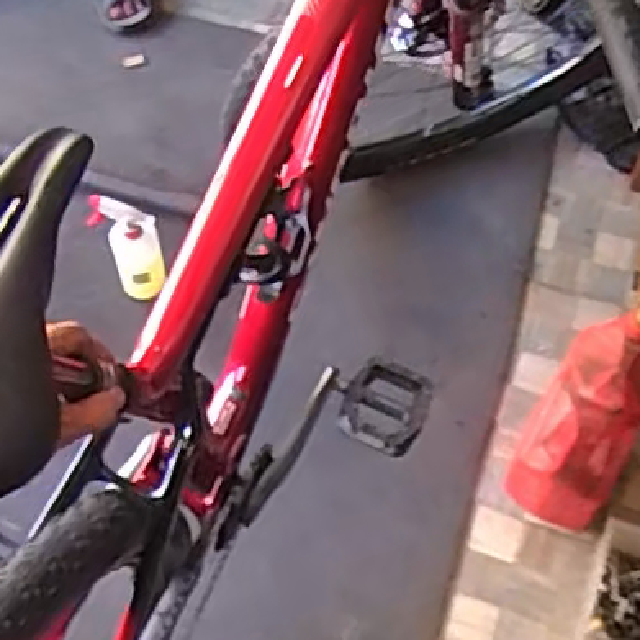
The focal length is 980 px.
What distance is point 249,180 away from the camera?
2.617 feet

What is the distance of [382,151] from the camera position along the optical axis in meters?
1.721

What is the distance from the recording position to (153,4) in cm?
197.0

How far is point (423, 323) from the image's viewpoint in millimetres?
1623

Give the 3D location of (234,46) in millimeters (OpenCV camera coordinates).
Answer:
(-174, -556, 1949)

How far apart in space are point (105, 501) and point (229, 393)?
0.908 ft

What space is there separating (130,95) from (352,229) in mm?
546

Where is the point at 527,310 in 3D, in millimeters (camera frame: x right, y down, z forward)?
(348, -19, 1656)

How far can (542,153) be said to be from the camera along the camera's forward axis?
5.904ft

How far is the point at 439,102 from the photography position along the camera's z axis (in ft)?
4.780

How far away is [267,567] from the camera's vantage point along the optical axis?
4.426 feet

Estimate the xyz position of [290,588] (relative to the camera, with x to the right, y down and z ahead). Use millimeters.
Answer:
(-42, 365, 1352)

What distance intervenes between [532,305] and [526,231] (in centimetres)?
14.5

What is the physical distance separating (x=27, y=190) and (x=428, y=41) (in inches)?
39.80

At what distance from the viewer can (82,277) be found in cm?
165.2

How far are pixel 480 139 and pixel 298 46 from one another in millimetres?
1019

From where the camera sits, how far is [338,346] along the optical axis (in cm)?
152.9

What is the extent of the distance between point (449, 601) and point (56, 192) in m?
1.019
